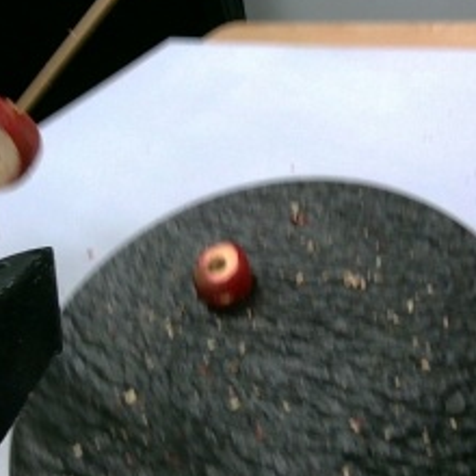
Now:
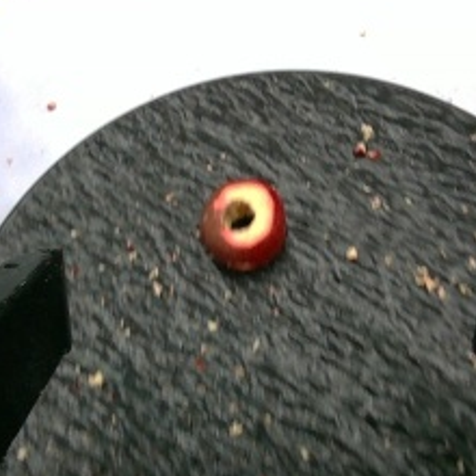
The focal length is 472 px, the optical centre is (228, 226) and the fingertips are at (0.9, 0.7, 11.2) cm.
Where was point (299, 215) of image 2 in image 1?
[263, 268]
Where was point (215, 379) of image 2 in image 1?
[216, 378]
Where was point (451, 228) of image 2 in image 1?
[362, 247]
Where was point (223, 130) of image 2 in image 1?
[205, 230]
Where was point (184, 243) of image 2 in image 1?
[187, 301]
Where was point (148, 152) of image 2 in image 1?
[157, 253]
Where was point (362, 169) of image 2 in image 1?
[297, 232]
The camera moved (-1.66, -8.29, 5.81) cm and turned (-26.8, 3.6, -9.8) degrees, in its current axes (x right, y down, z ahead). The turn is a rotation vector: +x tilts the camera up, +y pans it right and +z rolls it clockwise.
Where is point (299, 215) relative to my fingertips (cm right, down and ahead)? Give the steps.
In image 1: (263, 268)
Lens distortion: small
With the camera's turn undone = (263, 268) rotated by (26.8, -3.6, 9.8) degrees = (246, 43)
Parallax in y = 43 - 215 = -172 px
Pixels from centre = 43 - 226 = -183 px
Depth = (focal length · move down - pixels from centre · move ahead) / parallax = (472 · (-8.29) - (-183) · 5.81) / (-172) = (-3912.88 - (-1063.23)) / (-172) = -2849.65 / (-172) = 16.6 cm
Right of the camera = (x - centre x) · depth / focal length = (299 - 228) · 16.6 / 472 = 2.5 cm
Down from the camera = (y - centre y) · depth / focal length = (215 - 226) · 16.6 / 472 = -0.4 cm
From the fingertips = (right, down, depth) - fingertips = (2.5, -0.4, 16.6) - (0.9, 0.7, 11.2) = (1.6, -1.1, 5.4) cm
Would the fingertips close on that exact spot? no
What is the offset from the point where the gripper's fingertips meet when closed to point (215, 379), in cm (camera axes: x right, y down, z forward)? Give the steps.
In image 1: (216, 378)
Lens distortion: small
With the camera's turn undone = (216, 378) rotated by (26.8, -3.6, 9.8) degrees = (181, 146)
Parallax in y = 146 - 379 = -233 px
Pixels from centre = 146 - 226 = -80 px
Depth = (focal length · move down - pixels from centre · move ahead) / parallax = (472 · (-8.29) - (-80) · 5.81) / (-233) = (-3912.88 - (-464.8)) / (-233) = -3448.08 / (-233) = 14.8 cm
Right of the camera = (x - centre x) · depth / focal length = (215 - 228) · 14.8 / 472 = -0.4 cm
Down from the camera = (y - centre y) · depth / focal length = (379 - 226) · 14.8 / 472 = 4.8 cm
From the fingertips = (right, down, depth) - fingertips = (-0.4, 4.8, 14.8) - (0.9, 0.7, 11.2) = (-1.3, 4.1, 3.6) cm
Would the fingertips close on that exact spot? no
